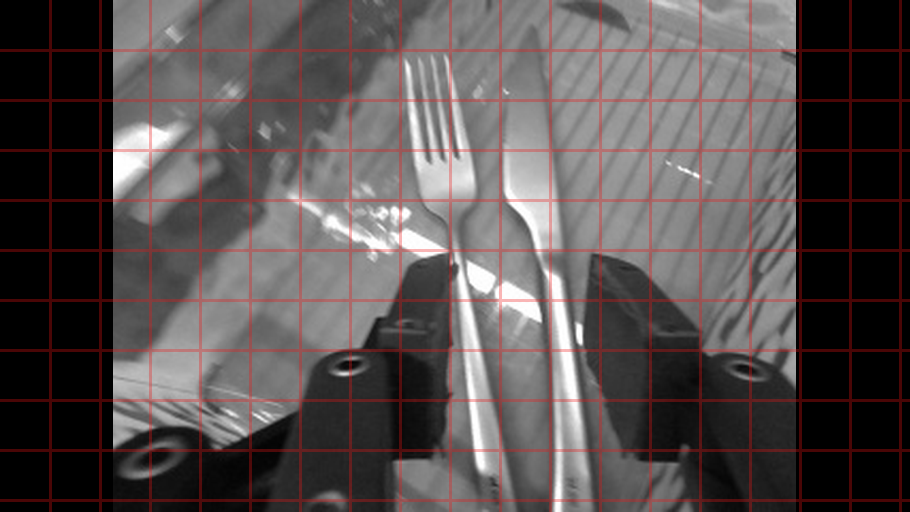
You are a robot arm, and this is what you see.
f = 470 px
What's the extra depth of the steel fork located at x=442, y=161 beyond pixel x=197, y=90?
5.1 cm.
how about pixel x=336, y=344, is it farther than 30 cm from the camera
No.
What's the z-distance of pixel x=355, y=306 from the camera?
17.6 cm.
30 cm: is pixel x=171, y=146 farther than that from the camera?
No.
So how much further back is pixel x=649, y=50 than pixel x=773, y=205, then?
5.3 cm.
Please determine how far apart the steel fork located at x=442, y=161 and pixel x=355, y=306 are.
7.0 cm.
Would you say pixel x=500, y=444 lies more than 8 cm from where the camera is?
Yes.
